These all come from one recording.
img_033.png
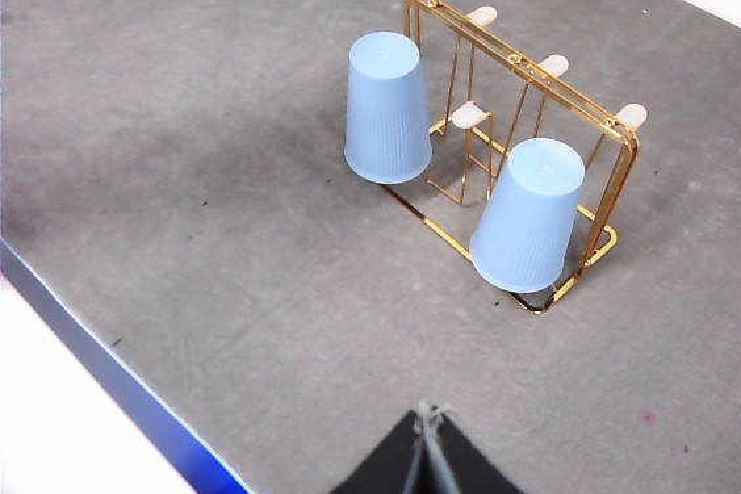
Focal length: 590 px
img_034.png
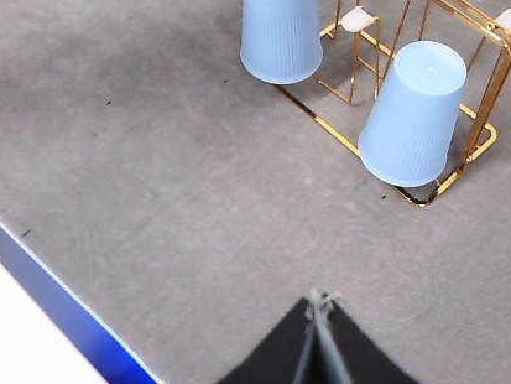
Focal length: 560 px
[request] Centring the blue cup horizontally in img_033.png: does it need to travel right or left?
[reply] left
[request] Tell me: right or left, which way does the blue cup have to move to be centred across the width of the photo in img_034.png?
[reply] left
